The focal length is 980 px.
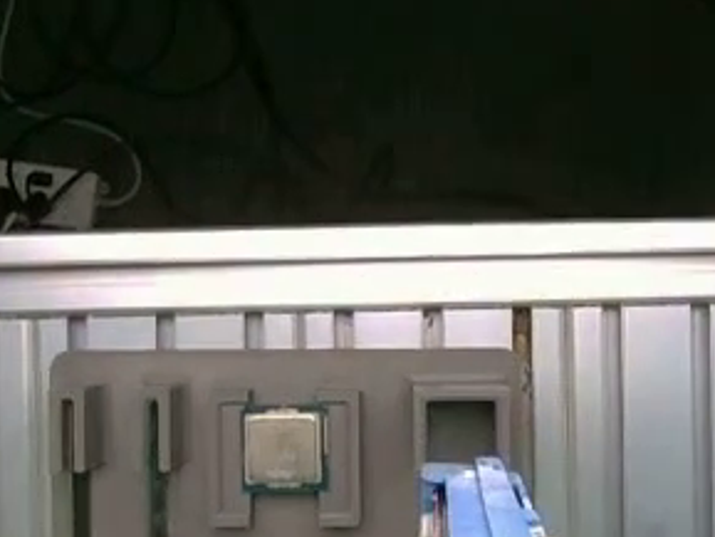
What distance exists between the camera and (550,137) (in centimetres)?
126.2

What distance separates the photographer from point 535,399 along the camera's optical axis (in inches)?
17.02

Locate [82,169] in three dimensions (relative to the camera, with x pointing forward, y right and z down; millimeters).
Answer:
(1305, -354, -127)

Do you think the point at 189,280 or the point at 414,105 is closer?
the point at 189,280

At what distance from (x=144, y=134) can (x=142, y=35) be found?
0.130 metres

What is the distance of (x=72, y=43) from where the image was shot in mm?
1318

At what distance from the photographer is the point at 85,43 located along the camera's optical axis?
131.6 centimetres

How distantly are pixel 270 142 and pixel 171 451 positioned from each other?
905 millimetres

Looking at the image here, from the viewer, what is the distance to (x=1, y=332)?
450 mm

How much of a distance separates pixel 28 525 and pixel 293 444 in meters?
0.130

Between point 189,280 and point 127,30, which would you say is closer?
point 189,280

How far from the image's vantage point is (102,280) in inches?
17.68

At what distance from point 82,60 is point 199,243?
37.45 inches

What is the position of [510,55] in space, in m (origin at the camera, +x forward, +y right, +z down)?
(1.270, 0.200, -0.276)

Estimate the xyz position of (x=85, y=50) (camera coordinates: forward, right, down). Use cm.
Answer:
(131.6, -35.3, -28.3)

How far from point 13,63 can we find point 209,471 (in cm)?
104.1

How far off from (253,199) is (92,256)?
0.840 meters

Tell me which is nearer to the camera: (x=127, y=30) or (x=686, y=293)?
(x=686, y=293)

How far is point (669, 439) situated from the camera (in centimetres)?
42.7

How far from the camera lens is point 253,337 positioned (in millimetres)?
444

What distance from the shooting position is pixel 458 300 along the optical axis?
43.6 cm
